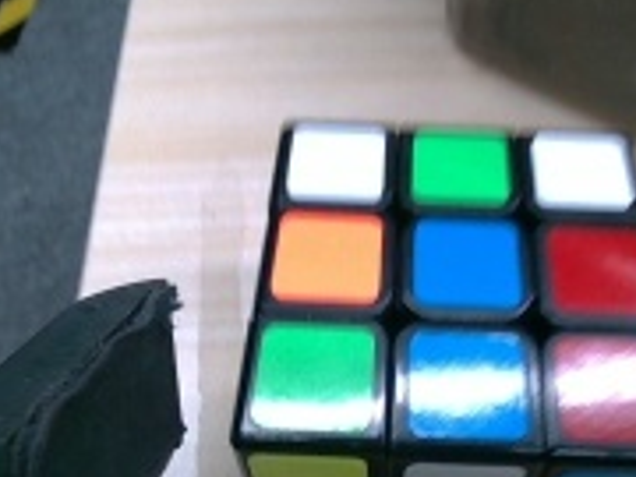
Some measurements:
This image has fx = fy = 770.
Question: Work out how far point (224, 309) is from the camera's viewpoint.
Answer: 17.1 cm.

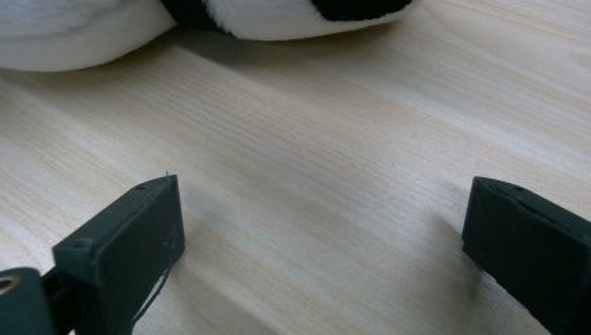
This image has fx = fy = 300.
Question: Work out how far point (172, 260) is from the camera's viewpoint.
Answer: 7.9 cm.

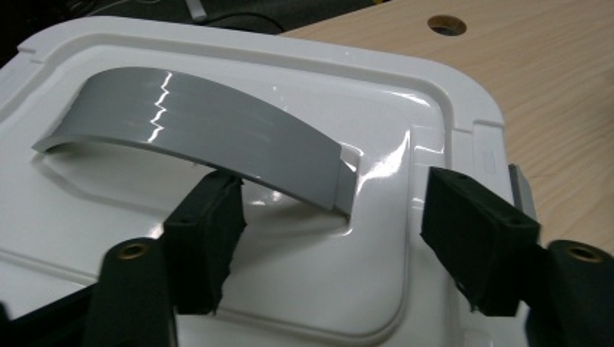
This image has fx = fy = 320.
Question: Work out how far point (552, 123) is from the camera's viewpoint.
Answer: 31.4 cm.

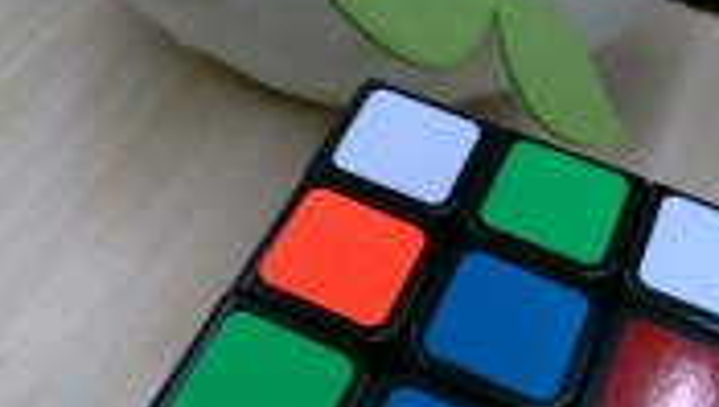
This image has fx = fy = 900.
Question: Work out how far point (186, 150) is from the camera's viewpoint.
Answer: 18.2 cm.

